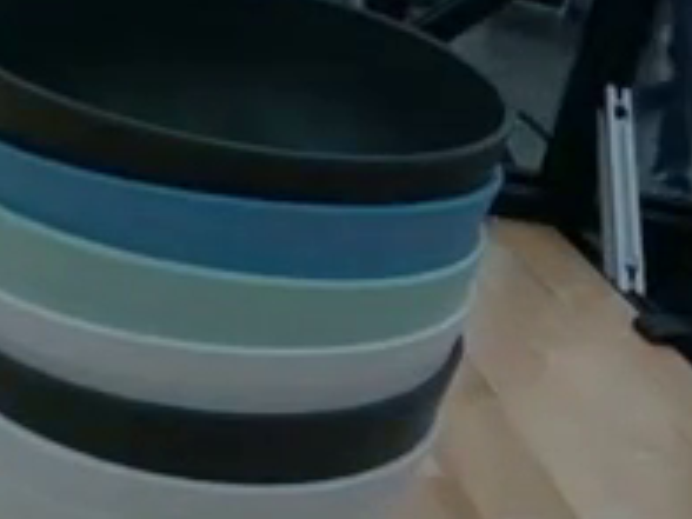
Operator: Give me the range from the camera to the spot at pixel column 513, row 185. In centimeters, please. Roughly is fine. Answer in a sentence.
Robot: The spot at pixel column 513, row 185 is at a depth of 87 cm.
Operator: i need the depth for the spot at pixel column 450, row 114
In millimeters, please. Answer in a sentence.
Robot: Along the camera's viewing axis, the spot at pixel column 450, row 114 is 346 mm out.
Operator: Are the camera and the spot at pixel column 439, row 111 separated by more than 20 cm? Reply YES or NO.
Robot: YES
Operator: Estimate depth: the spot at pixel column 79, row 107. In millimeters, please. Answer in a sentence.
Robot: Seen from the camera, the spot at pixel column 79, row 107 lies at a depth of 256 mm.
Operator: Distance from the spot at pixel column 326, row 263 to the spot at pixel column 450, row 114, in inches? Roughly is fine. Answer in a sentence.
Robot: The real-world distance between the spot at pixel column 450, row 114 and the spot at pixel column 326, row 263 is approximately 4 in.
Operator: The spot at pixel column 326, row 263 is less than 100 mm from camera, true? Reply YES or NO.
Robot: NO
